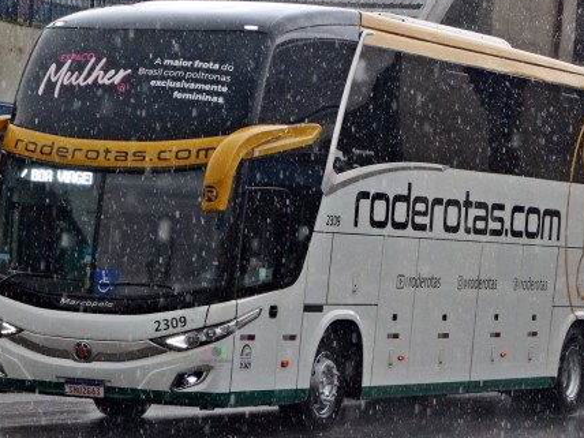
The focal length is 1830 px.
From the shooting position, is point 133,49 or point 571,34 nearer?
point 133,49

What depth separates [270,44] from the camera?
15377 mm

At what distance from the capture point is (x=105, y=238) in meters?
15.1

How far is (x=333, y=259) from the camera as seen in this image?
16.2 metres

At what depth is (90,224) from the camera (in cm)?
1515

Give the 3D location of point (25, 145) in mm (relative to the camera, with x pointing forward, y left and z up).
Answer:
(15666, 2284, 631)

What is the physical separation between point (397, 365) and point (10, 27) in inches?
542

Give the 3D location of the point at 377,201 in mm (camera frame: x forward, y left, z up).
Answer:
(16739, -782, 163)

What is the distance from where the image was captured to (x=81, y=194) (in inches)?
601

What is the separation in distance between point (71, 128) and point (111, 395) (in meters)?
2.32

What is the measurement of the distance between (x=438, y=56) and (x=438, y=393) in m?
3.33

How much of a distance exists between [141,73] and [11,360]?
105 inches

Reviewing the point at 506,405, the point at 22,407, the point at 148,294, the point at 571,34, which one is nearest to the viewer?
the point at 148,294

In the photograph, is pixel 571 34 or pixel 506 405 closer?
pixel 506 405

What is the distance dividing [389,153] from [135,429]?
342 cm

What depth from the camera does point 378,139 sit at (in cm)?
1666

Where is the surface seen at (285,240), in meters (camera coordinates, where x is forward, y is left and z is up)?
(15.61, 0.05, -0.19)

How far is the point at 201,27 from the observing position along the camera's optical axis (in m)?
15.7

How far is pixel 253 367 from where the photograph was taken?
15.3m

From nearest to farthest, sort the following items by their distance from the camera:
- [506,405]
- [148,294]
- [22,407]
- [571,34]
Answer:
[148,294], [22,407], [506,405], [571,34]

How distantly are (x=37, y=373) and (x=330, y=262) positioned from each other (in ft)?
9.19

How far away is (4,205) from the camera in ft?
51.5
